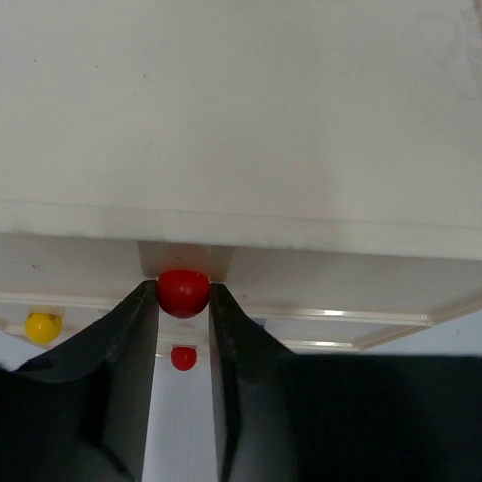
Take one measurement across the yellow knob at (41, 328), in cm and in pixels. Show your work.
True span ~ 1.7 cm
Edge pixels: (25, 328), (61, 328)
Span in pixels = 61 - 25 = 36 px
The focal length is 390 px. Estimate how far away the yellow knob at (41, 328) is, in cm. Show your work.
Depth = focal length * true span / span in pixels = 390 * 1.7 / 36 = 18.4 cm
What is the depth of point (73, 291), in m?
0.156
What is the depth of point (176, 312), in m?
0.130
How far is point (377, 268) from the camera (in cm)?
12.0
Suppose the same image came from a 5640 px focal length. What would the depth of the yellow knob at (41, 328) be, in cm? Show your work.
Depth = focal length * true span / span in pixels = 5640 * 1.7 / 36 = 266.3 cm
